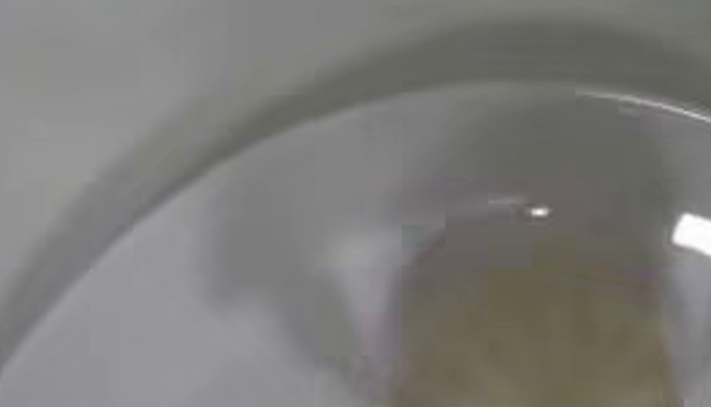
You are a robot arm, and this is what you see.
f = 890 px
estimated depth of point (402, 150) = 0.23 m
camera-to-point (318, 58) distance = 0.26 m
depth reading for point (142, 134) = 0.26 m
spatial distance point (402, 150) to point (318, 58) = 0.04 m
